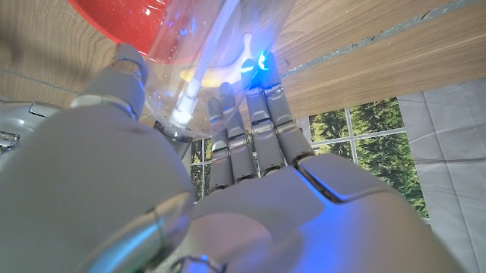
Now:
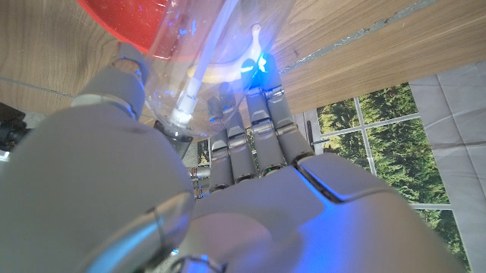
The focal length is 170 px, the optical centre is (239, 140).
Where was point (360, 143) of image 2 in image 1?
[348, 153]
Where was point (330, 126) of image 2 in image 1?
[321, 134]
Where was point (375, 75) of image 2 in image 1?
[365, 88]
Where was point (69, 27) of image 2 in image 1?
[62, 22]
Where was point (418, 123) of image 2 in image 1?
[404, 138]
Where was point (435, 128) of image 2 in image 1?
[419, 143]
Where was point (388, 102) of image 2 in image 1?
[377, 115]
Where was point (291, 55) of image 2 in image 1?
[283, 64]
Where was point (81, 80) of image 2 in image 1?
[74, 74]
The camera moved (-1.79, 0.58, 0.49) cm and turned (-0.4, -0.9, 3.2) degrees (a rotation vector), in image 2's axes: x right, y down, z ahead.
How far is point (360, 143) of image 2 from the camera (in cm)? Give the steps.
In image 1: (348, 153)
Lens distortion: small
Corrected for the turn = (348, 153) rotated by (0.4, 0.9, -3.2) degrees = (352, 146)
Parallax in x = 352 - 360 = -8 px, too small to triangulate
Estimated depth ~ 49.1 cm
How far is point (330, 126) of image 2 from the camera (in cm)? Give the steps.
In image 1: (321, 134)
Lens distortion: small
Corrected for the turn = (321, 134) rotated by (0.4, 0.9, -3.2) degrees = (324, 128)
Parallax in x = 324 - 330 = -6 px, too small to triangulate
Estimated depth ~ 55.1 cm
